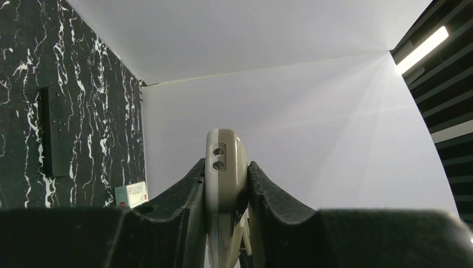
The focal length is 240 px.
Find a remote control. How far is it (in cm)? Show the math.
Location: (56, 161)
Opposite edges: (53, 89), (57, 176)
Size in the image = √((57 − 53)² + (176 − 89)²) = 87 px
Actual size ≈ 14.9 cm
Depth = focal length × actual size / size in the image = 240 × 14.9 / 87 = 41.1 cm
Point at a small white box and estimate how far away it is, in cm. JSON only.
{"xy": [130, 194], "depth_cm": 57.8}
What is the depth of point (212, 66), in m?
0.88
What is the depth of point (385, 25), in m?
0.78
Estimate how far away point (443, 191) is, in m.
0.76
